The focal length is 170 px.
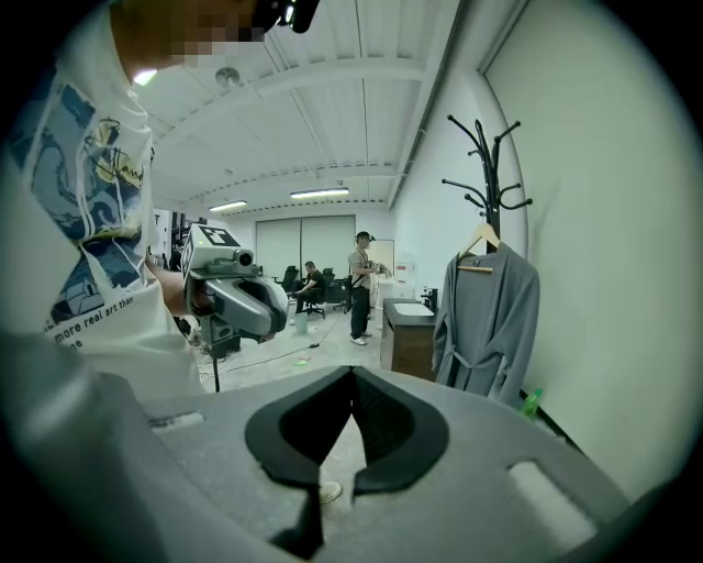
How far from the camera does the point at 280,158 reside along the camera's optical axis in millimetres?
2228

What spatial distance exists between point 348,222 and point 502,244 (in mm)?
4022

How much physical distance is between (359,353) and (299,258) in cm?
309.9

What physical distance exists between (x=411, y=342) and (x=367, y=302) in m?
1.270

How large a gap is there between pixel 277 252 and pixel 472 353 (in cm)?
464.4

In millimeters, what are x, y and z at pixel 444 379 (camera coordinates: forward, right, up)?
(572, 377, -408)

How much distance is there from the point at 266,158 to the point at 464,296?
316.0 cm

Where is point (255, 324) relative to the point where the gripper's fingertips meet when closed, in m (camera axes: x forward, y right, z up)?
(0.036, -0.086, 0.011)

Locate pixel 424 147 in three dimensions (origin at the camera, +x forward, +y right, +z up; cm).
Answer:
(166.2, 90.4, 167.0)

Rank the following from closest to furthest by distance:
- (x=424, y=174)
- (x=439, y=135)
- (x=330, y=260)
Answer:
(x=439, y=135) < (x=424, y=174) < (x=330, y=260)

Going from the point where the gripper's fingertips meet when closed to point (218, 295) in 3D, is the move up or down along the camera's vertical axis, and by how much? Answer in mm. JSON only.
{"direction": "up", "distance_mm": 38}

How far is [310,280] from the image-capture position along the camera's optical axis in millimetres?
3314

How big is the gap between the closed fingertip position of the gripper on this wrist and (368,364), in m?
1.858

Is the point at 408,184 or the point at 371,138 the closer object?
the point at 371,138

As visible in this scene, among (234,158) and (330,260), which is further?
(330,260)

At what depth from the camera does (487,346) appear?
1.233 feet

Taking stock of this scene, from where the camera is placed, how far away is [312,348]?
6.787ft

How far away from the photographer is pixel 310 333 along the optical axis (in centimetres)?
248.6

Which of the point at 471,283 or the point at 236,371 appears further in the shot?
the point at 236,371

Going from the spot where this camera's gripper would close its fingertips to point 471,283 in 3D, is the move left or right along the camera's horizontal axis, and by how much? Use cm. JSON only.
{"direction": "right", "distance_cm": 42.9}

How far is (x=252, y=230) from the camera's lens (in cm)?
422.7

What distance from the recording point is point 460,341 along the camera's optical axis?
538 millimetres

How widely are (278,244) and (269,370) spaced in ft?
11.568

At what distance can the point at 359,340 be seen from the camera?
219.4cm

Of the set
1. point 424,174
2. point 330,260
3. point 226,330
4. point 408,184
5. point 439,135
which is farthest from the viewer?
point 330,260

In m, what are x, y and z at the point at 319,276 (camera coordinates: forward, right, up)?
(3.367, -0.688, 0.085)

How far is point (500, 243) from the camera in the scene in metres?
0.374
